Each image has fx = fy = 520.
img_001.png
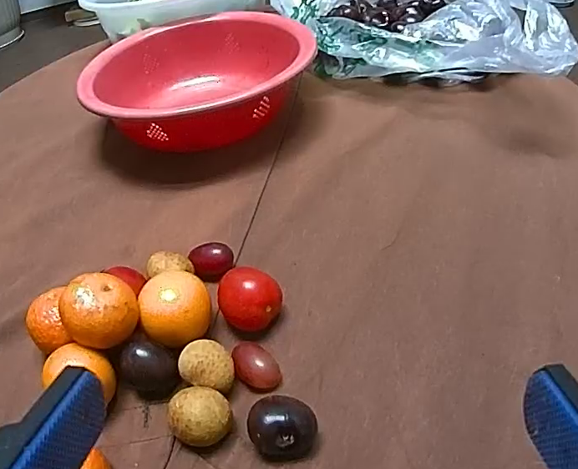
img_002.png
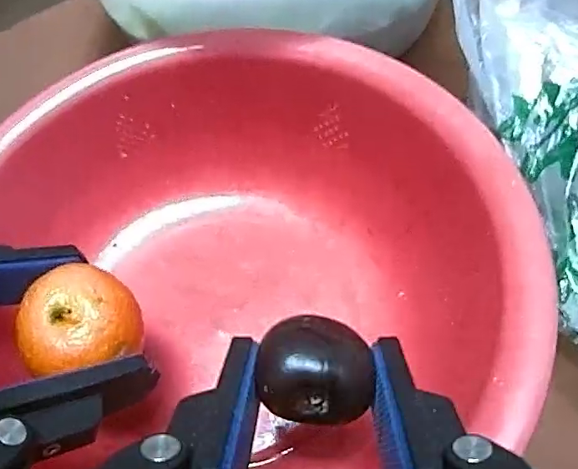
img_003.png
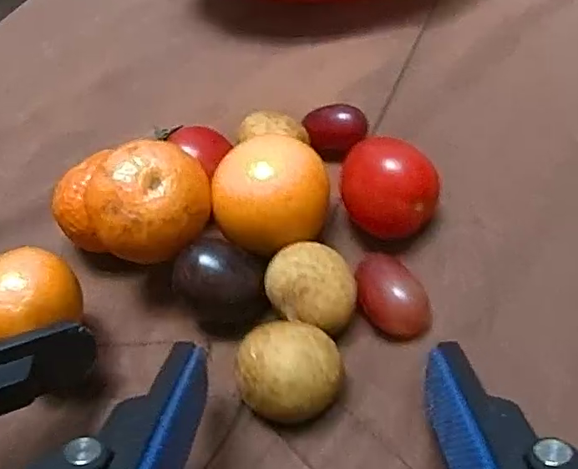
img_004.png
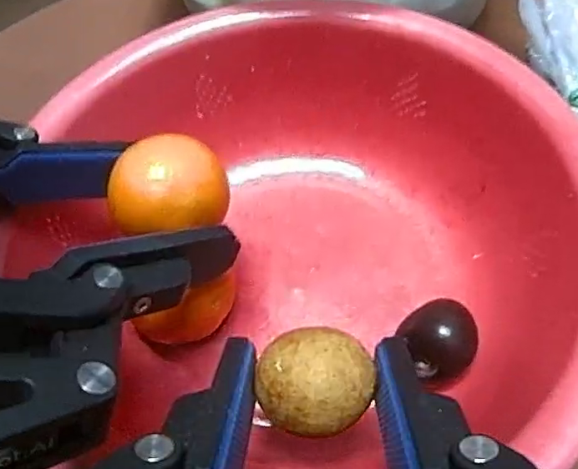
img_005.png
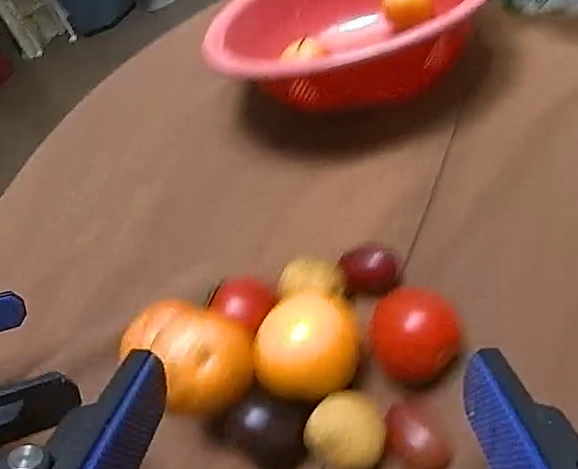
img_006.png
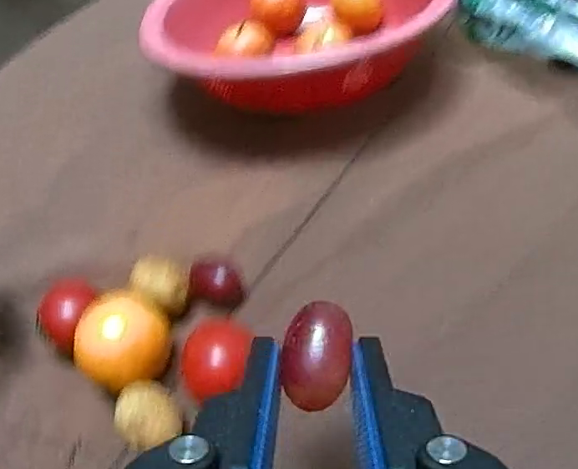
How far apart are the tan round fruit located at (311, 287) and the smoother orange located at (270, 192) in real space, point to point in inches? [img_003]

1.2

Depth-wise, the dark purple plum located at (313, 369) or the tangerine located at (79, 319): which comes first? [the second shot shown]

dark purple plum

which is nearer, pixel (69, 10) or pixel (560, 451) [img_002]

pixel (560, 451)

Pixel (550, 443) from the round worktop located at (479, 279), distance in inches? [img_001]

7.3

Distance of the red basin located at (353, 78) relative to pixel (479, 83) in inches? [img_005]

3.2

